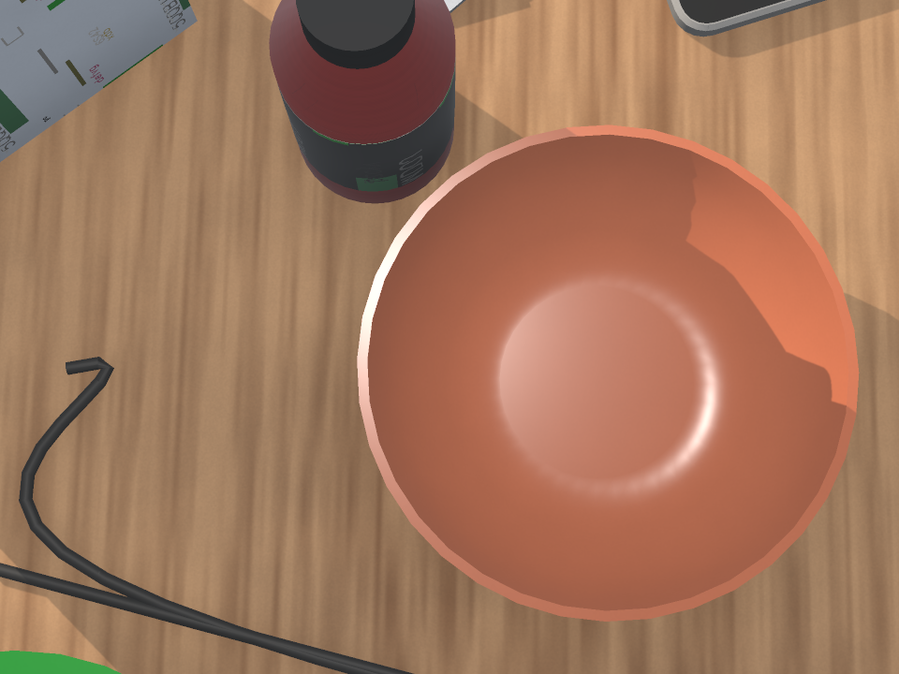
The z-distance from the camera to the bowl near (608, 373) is 45.7 centimetres.
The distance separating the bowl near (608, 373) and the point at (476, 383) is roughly 4.2 centimetres.
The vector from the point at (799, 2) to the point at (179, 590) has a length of 27.3 centimetres.
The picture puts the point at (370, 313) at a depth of 42.7 centimetres.
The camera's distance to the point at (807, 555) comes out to 45.1 centimetres.
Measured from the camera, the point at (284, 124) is 47.4 centimetres away.
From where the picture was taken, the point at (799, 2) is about 47.4 centimetres away.
